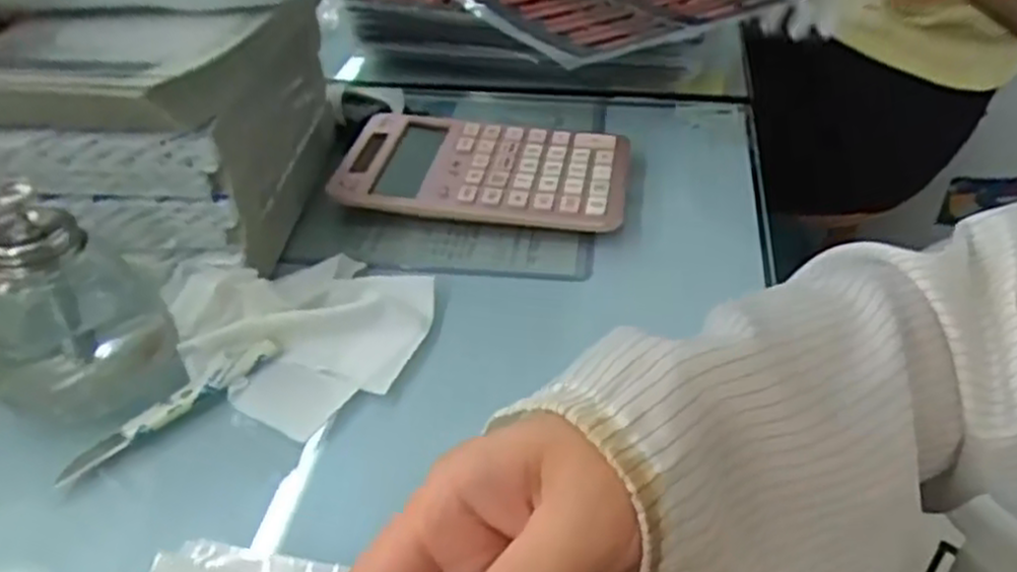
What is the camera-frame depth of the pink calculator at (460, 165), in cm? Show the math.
Opposite edges: (344, 159), (627, 187)
True span across the line of sight ≈ 18.1 cm
Apparent span = √((627 - 344)² + (187 - 159)²) = 284 px
Focal length ≈ 790 px
Depth = focal length · true span / apparent span = 790 · 18.1 / 284 = 50.3 cm
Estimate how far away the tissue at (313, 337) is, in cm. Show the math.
Opposite edges: (162, 298), (435, 298)
True span across the line of sight ≈ 13.7 cm
Apparent span = 435 - 162 = 273 px
Depth = focal length · true span / apparent span = 790 · 13.7 / 273 = 39.6 cm
